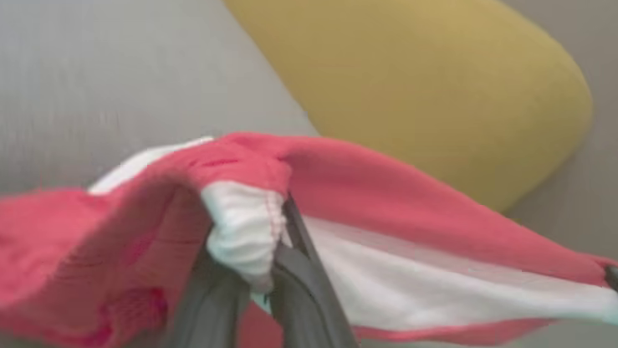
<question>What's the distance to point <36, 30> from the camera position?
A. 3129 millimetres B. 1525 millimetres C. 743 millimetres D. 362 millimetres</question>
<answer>D</answer>
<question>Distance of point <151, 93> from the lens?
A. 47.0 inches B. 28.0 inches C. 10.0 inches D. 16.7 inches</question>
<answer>D</answer>
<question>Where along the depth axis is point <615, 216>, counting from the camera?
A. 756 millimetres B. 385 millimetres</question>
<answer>A</answer>
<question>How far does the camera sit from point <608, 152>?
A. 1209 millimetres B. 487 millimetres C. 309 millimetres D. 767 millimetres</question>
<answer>D</answer>
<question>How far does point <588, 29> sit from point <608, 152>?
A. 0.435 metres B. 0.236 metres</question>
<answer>B</answer>
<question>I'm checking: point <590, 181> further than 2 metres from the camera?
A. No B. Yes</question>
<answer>A</answer>
